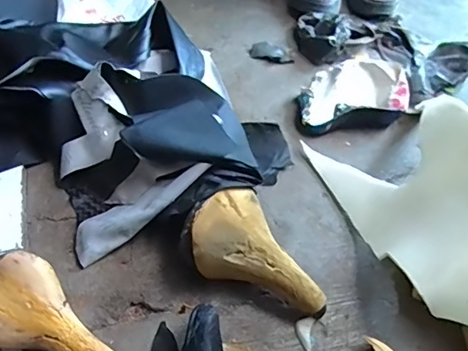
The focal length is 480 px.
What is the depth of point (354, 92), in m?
0.93
